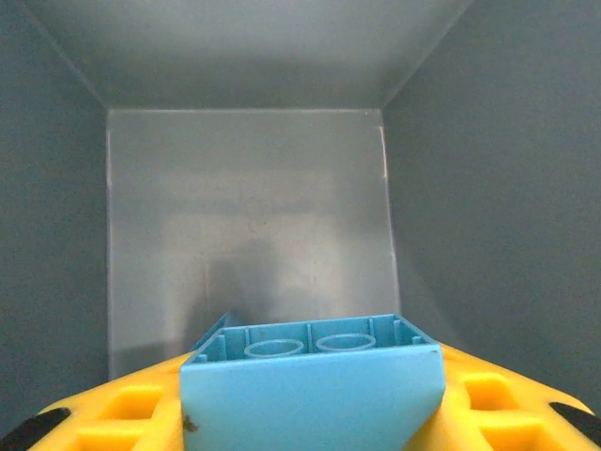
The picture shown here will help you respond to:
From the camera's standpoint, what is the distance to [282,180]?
171 millimetres

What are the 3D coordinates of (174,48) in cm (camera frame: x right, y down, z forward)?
(-4.3, -6.0, 12.2)

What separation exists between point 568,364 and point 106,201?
167mm

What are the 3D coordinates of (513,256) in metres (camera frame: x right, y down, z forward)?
(0.058, 0.008, 0.100)

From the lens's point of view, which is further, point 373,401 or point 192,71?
point 192,71

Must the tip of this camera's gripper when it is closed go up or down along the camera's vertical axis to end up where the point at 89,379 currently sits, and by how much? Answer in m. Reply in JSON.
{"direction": "down", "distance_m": 0.020}

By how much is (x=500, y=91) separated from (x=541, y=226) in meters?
0.040

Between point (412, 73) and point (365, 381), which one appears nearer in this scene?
point (365, 381)

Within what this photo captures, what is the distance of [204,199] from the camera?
0.537 feet

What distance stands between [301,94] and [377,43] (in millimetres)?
43

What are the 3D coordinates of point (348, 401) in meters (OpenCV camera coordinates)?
(0.008, 0.031, 0.063)

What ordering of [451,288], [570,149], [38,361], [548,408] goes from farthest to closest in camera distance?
[451,288] > [38,361] > [570,149] > [548,408]

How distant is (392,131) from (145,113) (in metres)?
0.113

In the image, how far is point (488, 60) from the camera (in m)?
0.106

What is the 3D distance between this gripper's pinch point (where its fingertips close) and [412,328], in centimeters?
2.9

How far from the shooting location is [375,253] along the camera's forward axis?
0.173 meters

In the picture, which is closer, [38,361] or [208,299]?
[38,361]

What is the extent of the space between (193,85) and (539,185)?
0.414 ft

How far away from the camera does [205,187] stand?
164 millimetres

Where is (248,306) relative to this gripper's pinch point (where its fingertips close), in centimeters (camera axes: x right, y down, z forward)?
(-2.4, 0.0, 6.8)

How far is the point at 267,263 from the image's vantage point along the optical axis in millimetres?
165

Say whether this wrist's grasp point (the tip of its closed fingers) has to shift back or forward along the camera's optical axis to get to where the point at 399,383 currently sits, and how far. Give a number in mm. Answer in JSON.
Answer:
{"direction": "back", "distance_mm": 30}

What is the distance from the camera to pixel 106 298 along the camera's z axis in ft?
0.494

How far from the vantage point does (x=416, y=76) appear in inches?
5.75

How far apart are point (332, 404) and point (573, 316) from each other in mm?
60

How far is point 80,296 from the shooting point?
0.128 m

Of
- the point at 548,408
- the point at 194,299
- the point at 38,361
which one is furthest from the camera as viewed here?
the point at 194,299
